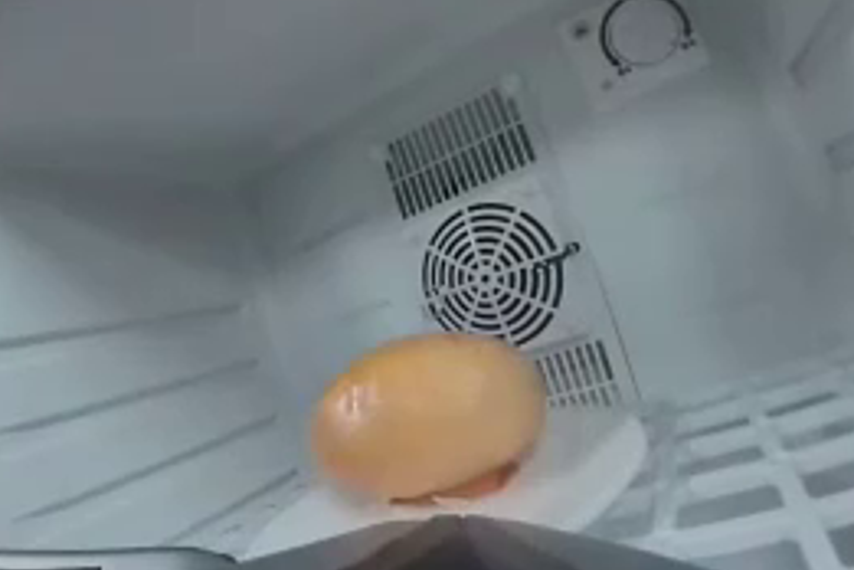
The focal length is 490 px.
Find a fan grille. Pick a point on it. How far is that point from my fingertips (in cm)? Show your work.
Where the fingertips would meet: at (440, 510), depth ≈ 10.7 cm
Fan grille: at (498, 273), depth ≈ 26.6 cm
Ahead = object depth - fingertip depth = 26.6 - 10.7 = 15.9 cm
Right of the fingertips ≈ 2.2 cm
Down from the fingertips ≈ -5.5 cm
Total distance = √(ahead² + right² + down²) = √(15.9² + 2.2² + (-5.5)²) = 17.0 cm
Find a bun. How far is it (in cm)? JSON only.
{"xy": [423, 417], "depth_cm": 16.0}
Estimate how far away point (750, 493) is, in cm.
11.7
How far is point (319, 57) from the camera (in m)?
0.239
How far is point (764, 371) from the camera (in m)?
0.215
